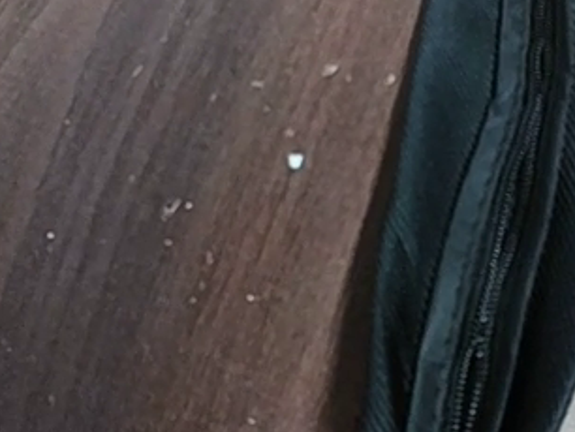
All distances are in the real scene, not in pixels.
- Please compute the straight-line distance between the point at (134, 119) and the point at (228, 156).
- approx 2.6 cm
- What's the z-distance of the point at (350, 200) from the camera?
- Approximately 12.5 cm.
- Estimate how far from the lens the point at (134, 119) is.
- The point at (134, 119) sits about 14.1 cm away.
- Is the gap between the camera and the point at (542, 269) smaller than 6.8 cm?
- no
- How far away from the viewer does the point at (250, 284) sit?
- Somewhere near 12.4 cm.
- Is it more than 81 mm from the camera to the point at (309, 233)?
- yes
